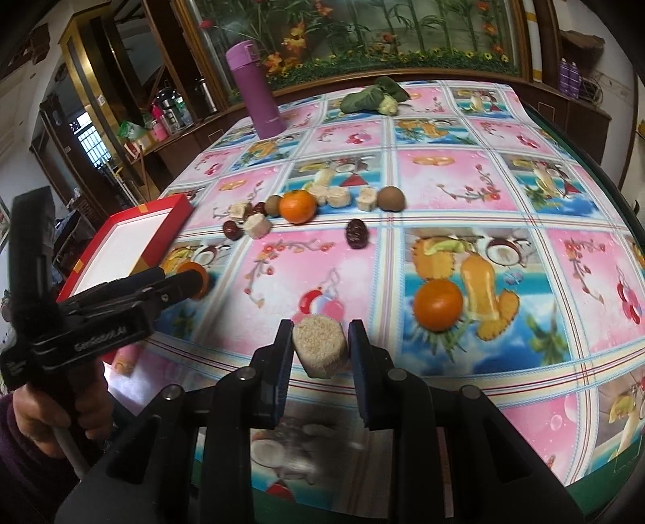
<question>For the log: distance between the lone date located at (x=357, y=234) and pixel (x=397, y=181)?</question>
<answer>101 mm</answer>
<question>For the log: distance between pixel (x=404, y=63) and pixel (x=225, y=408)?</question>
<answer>1424 mm</answer>
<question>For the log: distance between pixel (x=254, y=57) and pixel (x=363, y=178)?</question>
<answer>351 mm</answer>
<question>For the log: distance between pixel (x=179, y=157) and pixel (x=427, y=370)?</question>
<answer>1833 mm</answer>
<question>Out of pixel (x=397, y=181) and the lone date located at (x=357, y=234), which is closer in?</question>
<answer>the lone date located at (x=357, y=234)</answer>
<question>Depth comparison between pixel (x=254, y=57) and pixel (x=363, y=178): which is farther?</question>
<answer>pixel (x=254, y=57)</answer>
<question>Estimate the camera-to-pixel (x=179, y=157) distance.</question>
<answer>1405 mm</answer>
